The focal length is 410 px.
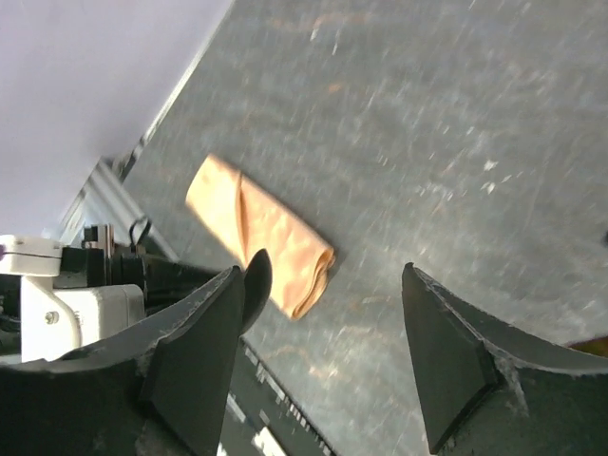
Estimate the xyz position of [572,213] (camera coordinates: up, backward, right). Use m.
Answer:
(0.014, -0.375, 0.256)

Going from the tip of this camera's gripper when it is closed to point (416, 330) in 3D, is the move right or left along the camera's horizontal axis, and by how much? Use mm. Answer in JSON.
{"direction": "right", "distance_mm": 28}

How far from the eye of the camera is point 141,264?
23.3 centimetres

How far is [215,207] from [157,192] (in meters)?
0.163

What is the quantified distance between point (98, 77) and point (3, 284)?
56.1 cm

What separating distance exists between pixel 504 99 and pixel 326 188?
22.7 centimetres

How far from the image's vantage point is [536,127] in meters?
0.406

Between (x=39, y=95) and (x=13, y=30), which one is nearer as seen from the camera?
(x=13, y=30)

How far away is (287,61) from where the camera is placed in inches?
23.38

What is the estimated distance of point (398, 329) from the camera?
44.2cm

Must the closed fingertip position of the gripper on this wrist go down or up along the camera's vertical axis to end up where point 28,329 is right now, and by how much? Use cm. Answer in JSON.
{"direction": "down", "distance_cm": 2.5}

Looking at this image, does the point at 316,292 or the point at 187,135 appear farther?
the point at 187,135

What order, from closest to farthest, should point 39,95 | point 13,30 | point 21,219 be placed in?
point 13,30, point 39,95, point 21,219

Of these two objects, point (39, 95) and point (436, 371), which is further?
point (39, 95)

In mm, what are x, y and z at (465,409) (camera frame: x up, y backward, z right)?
(-37, -81, 33)

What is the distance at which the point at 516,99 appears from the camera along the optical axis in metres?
0.420

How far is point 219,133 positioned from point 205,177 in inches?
3.40

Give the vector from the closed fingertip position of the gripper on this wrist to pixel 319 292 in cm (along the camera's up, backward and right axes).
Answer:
(-6.0, -34.7, 1.3)

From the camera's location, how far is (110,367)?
63 millimetres

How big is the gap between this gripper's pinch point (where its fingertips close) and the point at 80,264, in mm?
104

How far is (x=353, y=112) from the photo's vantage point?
0.521m

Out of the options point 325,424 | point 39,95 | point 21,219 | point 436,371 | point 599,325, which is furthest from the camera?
point 21,219

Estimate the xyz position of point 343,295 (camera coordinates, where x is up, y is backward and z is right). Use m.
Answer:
(-0.080, -0.483, 0.047)

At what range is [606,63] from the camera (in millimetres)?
382

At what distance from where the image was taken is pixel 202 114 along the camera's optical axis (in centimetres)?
66.5

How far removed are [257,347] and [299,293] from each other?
0.100 m

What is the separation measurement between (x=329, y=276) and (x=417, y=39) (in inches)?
12.16
